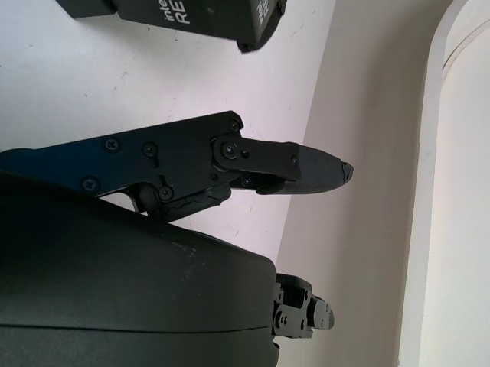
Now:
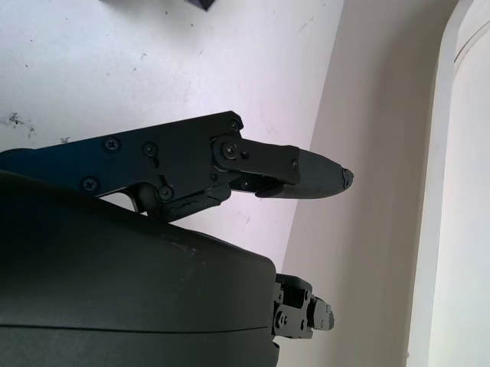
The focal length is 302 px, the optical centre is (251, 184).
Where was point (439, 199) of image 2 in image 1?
[429, 205]
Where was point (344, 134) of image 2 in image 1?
[335, 139]
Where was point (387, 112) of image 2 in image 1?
[377, 116]
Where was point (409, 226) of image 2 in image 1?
[400, 231]
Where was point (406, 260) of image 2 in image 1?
[397, 265]
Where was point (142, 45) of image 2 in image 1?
[122, 64]
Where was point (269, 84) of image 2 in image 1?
[257, 94]
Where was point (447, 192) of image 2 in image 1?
[437, 196]
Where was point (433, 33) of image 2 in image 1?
[423, 37]
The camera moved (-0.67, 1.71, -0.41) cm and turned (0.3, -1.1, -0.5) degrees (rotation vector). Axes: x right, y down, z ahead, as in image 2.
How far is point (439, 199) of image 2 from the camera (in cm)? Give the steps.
Same point in image 1: (429, 205)
Lens distortion: small
Corrected for the turn = (429, 205) rotated by (-0.3, 1.1, 0.5) degrees = (437, 208)
Disparity in y = 208 - 199 = 9 px, too small to triangulate
Depth ≈ 50.7 cm
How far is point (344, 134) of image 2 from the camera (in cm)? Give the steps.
Same point in image 1: (335, 139)
Lens distortion: small
Corrected for the turn = (335, 139) rotated by (-0.3, 1.1, 0.5) degrees = (342, 141)
Disparity in y = 141 - 134 = 7 px, too small to triangulate
Depth ≈ 71.6 cm
